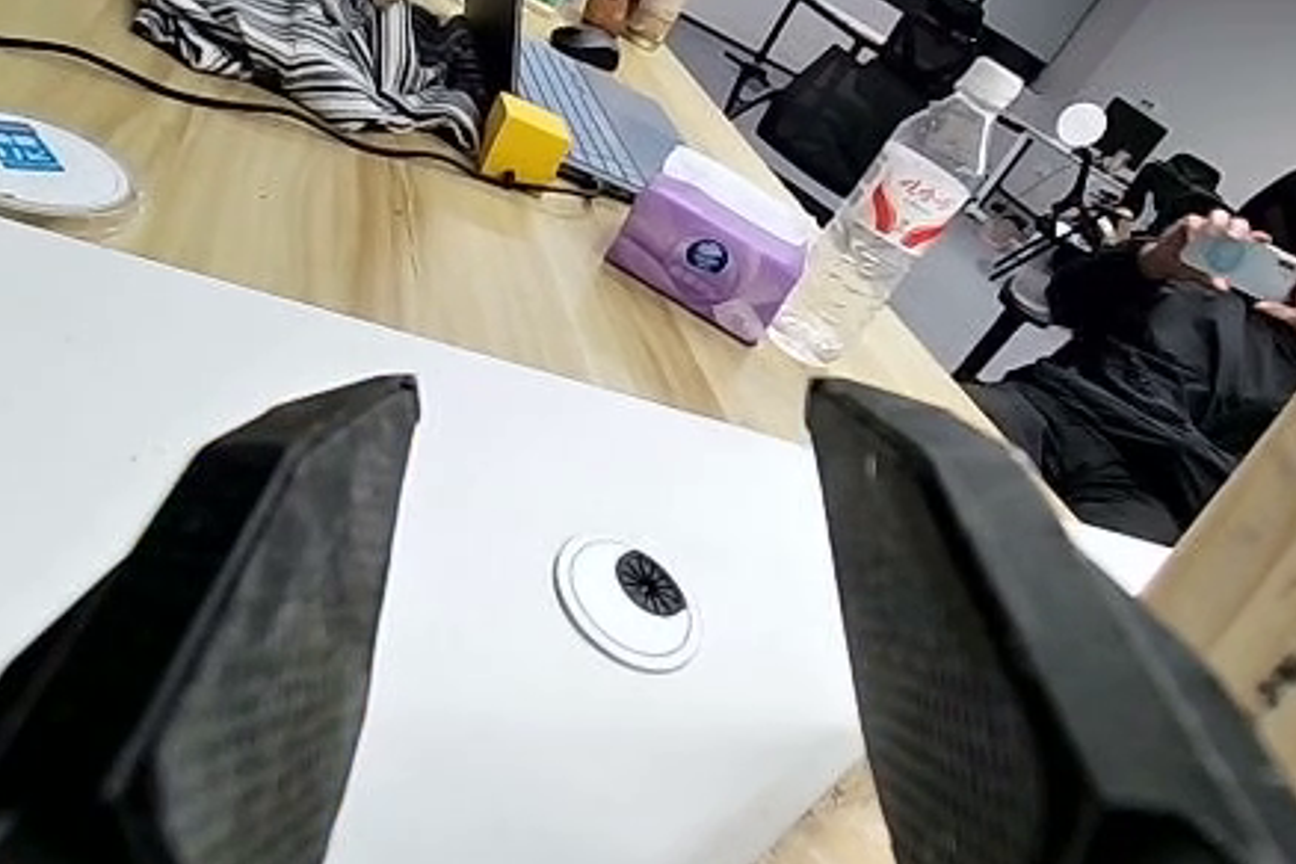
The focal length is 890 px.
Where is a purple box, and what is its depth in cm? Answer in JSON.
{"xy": [711, 241], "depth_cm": 59.2}
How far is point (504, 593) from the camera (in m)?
0.30
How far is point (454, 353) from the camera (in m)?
0.39
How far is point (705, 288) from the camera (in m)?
0.60
